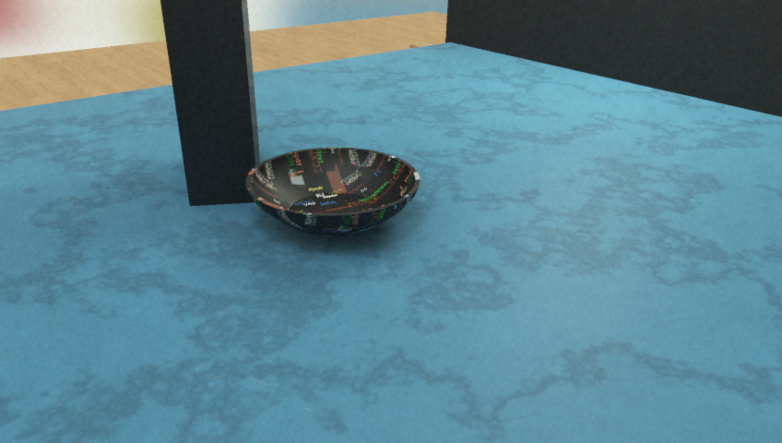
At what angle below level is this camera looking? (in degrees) approx. 27°
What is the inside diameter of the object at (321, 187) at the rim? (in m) approx. 0.119 metres
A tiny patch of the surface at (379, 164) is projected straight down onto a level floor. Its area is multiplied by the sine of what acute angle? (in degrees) approx. 32°
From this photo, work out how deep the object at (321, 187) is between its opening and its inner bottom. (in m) approx. 0.028 metres
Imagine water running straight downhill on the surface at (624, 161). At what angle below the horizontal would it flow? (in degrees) approx. 0°
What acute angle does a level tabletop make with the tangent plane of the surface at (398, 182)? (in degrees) approx. 49°
